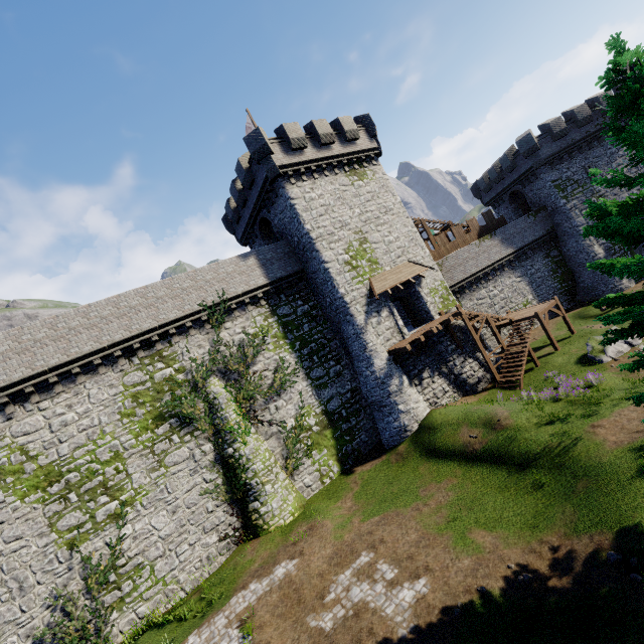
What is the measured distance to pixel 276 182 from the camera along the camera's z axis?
22.2m

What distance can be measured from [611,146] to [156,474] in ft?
151

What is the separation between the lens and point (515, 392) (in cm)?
2122

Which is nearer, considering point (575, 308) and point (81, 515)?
point (81, 515)

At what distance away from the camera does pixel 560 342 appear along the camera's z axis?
24906 millimetres

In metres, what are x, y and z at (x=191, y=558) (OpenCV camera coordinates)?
(-6.91, 12.57, 17.08)

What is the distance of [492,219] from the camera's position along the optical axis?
31.7 m

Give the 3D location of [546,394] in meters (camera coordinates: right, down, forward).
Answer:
(11.80, 3.83, 16.89)

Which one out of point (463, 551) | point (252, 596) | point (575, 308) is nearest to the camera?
point (463, 551)

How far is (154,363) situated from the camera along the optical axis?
61.3 feet

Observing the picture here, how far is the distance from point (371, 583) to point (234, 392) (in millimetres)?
11847

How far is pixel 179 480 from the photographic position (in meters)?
17.7

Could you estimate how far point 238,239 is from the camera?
3031cm

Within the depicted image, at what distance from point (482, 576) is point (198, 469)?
14.5 metres

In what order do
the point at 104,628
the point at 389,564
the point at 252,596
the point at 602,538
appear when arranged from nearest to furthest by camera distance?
1. the point at 602,538
2. the point at 389,564
3. the point at 252,596
4. the point at 104,628

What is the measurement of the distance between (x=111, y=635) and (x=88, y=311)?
51.6 ft

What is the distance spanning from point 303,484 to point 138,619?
9986 millimetres

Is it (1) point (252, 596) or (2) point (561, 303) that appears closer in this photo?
(1) point (252, 596)

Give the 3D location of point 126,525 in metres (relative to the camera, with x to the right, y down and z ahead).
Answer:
(-9.91, 10.32, 16.31)

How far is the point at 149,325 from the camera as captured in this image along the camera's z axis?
18.6 meters

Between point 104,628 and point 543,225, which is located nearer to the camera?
point 104,628

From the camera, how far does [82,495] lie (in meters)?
15.9

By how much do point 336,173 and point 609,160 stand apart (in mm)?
27188
